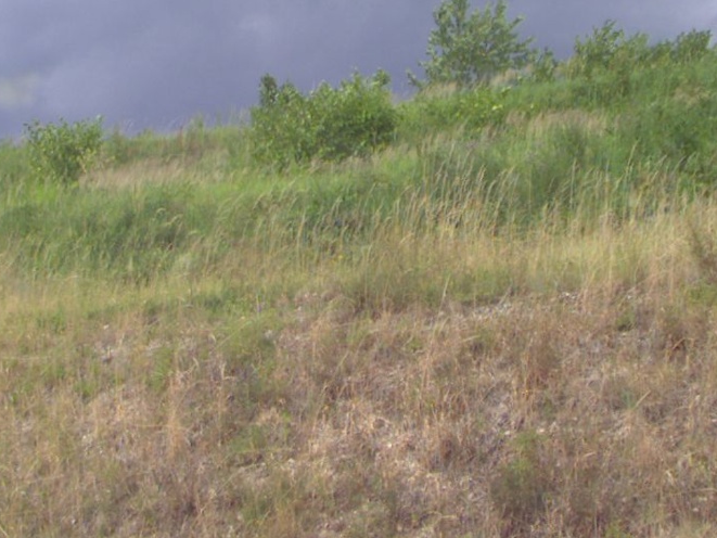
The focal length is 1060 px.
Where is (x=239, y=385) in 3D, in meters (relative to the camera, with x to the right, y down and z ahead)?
(-0.86, 0.79, 7.51)

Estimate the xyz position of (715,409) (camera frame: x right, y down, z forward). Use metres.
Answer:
(1.93, 0.74, 5.94)

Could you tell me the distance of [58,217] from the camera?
19051 millimetres

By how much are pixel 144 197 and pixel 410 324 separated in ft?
41.5

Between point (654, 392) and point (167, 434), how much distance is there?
324cm

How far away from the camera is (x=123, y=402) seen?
25.1ft

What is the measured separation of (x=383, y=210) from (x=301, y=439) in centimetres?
916

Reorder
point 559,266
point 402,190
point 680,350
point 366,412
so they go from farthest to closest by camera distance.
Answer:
1. point 402,190
2. point 559,266
3. point 366,412
4. point 680,350

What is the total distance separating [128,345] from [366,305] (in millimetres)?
2038

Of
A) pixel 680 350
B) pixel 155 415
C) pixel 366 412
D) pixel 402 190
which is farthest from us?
pixel 402 190

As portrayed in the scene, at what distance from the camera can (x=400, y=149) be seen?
19867 mm

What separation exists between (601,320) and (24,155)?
86.5 feet

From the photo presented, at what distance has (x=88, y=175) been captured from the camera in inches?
885

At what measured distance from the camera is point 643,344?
6.68 meters

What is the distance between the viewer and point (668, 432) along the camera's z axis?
234 inches

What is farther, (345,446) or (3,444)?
(3,444)

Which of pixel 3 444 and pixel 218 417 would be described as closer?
pixel 218 417

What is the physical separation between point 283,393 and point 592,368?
79.7 inches

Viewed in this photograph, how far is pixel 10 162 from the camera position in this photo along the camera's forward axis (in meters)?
29.3

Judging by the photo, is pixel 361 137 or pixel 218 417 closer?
pixel 218 417

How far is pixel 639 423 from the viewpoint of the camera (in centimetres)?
600

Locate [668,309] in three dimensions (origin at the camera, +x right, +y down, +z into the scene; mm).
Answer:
(1902, 244, 6771)

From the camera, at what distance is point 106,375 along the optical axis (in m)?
8.33
